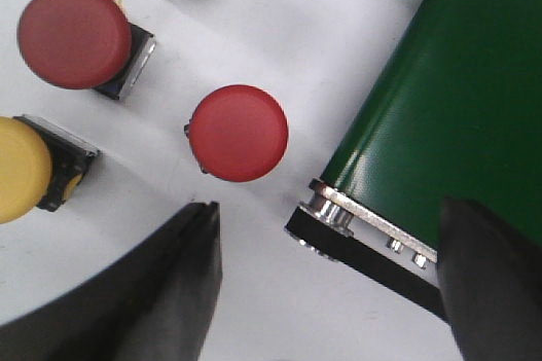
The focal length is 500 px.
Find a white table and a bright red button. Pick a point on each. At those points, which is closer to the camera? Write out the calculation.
White table: pixel (297, 7), depth ≈ 28.0 cm
Bright red button: pixel (239, 131), depth ≈ 19.6 cm
Depths: 19.6 < 28.0
Closer to the camera: bright red button
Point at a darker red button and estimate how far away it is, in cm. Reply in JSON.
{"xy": [74, 35], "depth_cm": 18.5}
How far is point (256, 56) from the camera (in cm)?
27.4
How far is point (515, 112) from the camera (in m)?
0.228
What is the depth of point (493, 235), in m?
0.097
